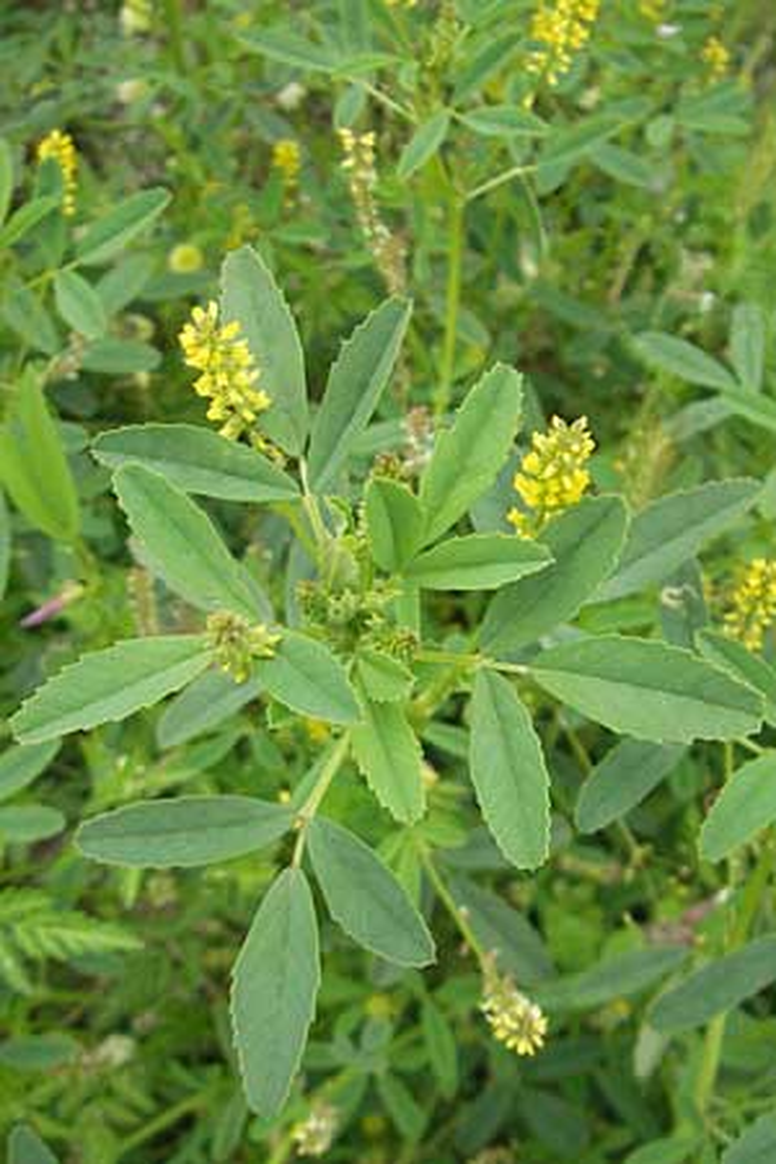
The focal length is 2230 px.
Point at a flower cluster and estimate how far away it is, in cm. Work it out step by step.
Location: (368, 208)
Edges: (347, 130), (397, 293)
Size in pixels = √((397 - 347)² + (293 - 130)²) = 170 px
Real size ≈ 2.4 cm
Depth = focal length × real size / size in pixels = 2230 × 2.4 / 170 = 31.5 cm
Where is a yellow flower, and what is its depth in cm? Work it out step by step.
Location: (223, 373)
Edges: (197, 309), (257, 446)
Size in pixels = √((257 - 197)² + (446 - 309)²) = 150 px
Real size ≈ 1.5 cm
Depth = focal length × real size / size in pixels = 2230 × 1.5 / 150 = 22.3 cm
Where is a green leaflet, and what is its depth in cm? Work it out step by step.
Location: (275, 991)
Edges: (259, 1113), (291, 870)
Size in pixels = √((291 - 259)² + (1113 - 870)²) = 245 px
Real size ≈ 2.5 cm
Depth = focal length × real size / size in pixels = 2230 × 2.5 / 245 = 22.8 cm
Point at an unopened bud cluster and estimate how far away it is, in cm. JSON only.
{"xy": [239, 642], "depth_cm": 21.5}
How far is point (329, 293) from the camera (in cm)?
40.9
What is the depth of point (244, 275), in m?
0.24
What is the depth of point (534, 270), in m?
0.42
